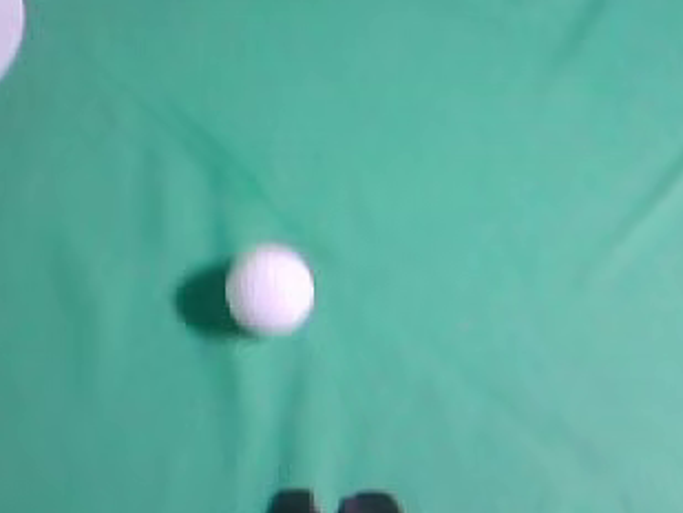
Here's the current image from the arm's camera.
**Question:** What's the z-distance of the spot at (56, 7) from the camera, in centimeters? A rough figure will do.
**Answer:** 61 cm

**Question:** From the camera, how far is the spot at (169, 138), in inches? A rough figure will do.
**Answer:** 22 in

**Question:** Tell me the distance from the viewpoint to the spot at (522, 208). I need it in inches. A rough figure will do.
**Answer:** 22 in

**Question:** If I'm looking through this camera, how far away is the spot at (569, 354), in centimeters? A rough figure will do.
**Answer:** 52 cm

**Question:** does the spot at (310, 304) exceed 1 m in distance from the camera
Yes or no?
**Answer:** no

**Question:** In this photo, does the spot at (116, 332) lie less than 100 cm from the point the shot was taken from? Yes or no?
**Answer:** yes

